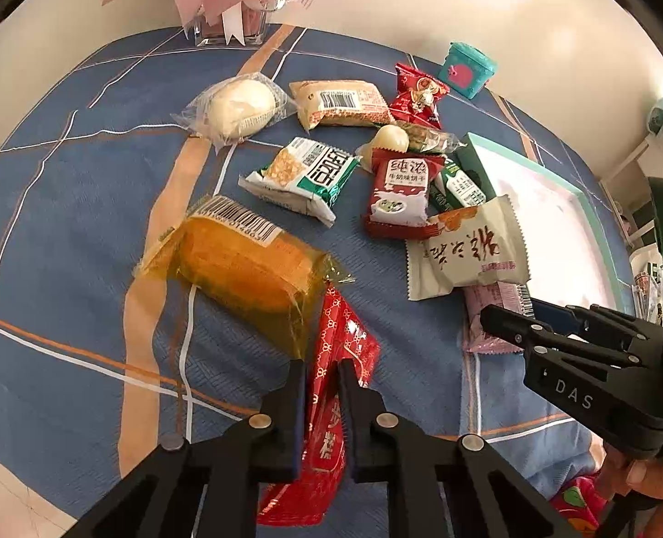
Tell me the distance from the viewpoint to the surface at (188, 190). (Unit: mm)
181
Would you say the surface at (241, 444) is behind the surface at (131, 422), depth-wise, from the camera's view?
no
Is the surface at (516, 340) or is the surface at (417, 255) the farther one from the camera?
surface at (417, 255)
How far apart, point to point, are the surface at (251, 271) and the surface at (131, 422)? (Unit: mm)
113
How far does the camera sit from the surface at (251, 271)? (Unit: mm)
122
